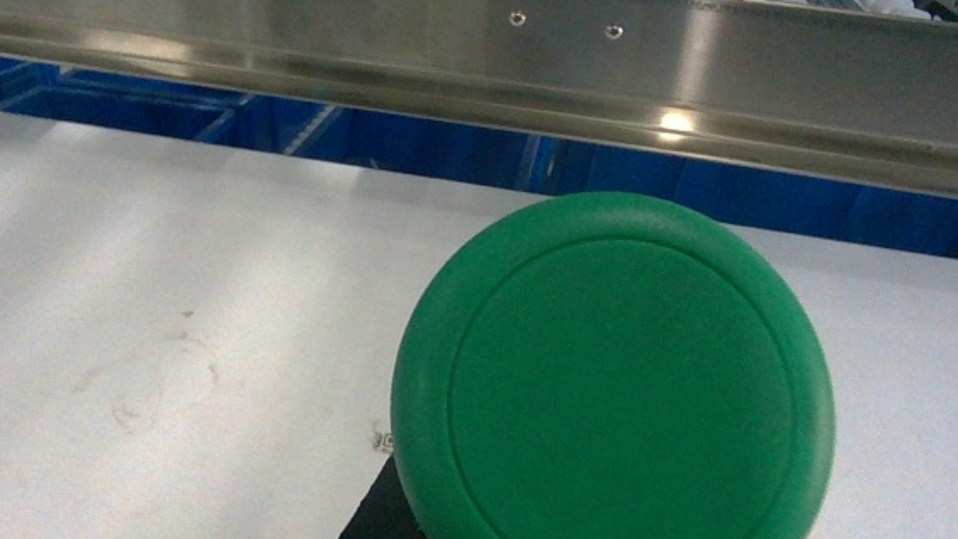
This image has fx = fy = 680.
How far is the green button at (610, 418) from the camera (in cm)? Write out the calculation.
Actual size ≈ 4.2 cm
Edge pixels: (391, 418), (834, 418)
Size in pixels = 834 - 391 = 443 px
Depth = focal length × actual size / size in pixels = 680 × 4.2 / 443 = 6.4 cm
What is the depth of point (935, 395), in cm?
40.8
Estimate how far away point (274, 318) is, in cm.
42.2
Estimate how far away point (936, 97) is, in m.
0.377
